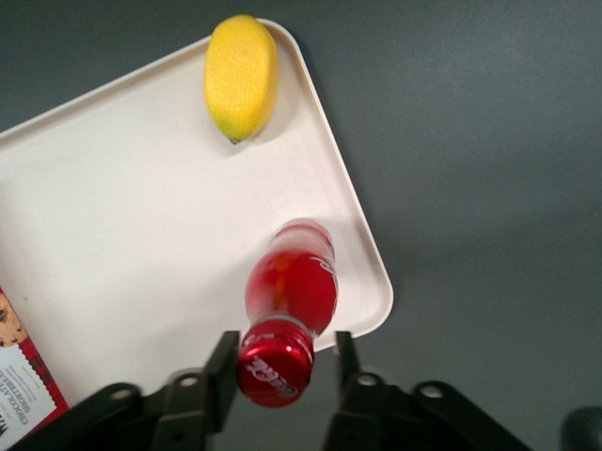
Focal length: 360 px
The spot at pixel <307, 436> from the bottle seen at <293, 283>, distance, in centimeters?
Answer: Around 23.6 cm.
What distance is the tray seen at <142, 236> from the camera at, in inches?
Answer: 12.1 in or so.
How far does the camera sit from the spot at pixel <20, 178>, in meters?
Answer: Somewhere near 0.302 m.
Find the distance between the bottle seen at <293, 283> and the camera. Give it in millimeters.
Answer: Somewhere near 175 mm.
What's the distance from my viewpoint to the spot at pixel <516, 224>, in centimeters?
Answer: Estimated at 30.2 cm.
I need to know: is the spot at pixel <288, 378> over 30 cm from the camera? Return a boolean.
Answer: false
